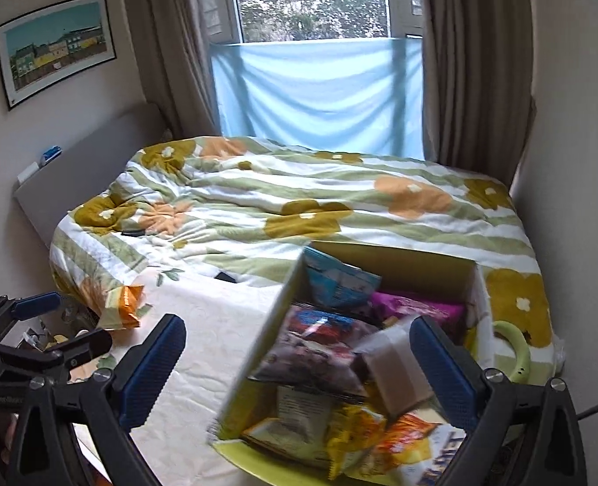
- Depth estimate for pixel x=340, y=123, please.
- 136.5cm
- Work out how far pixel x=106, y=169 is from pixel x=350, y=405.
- 149.8cm
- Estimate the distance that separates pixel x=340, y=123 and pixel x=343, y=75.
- 27.4cm
